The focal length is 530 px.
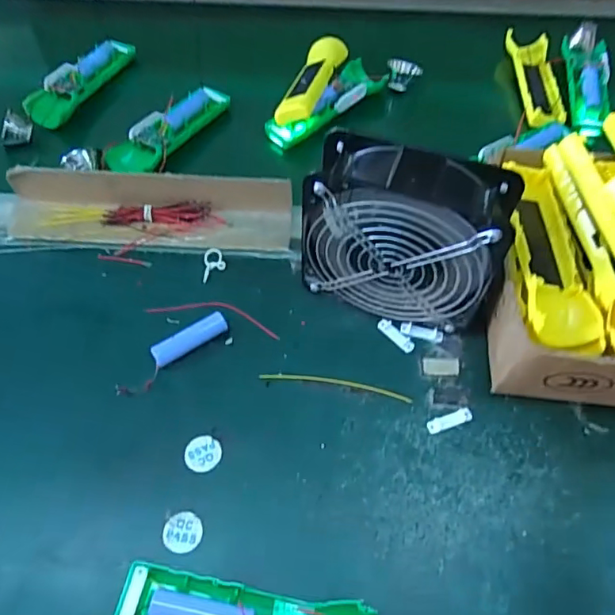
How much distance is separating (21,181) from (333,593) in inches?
18.51

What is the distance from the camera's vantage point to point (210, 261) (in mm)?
510

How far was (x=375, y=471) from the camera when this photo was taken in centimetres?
40.6

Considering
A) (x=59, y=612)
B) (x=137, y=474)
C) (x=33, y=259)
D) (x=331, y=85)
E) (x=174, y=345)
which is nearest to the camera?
(x=59, y=612)

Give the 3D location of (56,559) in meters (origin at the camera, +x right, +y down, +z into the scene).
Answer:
(-0.172, 0.173, 0.364)

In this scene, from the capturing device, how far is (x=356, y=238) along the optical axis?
40.3 centimetres

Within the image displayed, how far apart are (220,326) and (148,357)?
66 millimetres

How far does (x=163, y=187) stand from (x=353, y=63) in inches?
12.63

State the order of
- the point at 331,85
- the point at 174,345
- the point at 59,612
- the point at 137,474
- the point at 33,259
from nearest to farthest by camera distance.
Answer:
the point at 59,612 < the point at 137,474 < the point at 174,345 < the point at 33,259 < the point at 331,85

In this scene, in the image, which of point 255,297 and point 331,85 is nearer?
point 255,297

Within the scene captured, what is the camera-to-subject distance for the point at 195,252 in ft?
1.69

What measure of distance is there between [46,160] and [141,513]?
0.45 meters

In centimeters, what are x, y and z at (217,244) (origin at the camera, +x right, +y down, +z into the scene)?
(-8.8, -6.1, 51.8)

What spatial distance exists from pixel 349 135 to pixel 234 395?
22.5 cm

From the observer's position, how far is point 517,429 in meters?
0.42

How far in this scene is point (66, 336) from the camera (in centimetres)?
46.4

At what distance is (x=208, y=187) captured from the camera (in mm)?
523

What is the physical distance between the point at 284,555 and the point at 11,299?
0.34 meters

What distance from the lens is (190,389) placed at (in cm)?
44.1

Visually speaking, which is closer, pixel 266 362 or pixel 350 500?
pixel 350 500

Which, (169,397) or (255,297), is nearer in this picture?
(169,397)

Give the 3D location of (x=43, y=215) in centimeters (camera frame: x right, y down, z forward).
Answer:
(-26.6, -9.3, 53.4)

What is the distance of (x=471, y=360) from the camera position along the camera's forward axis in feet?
1.49
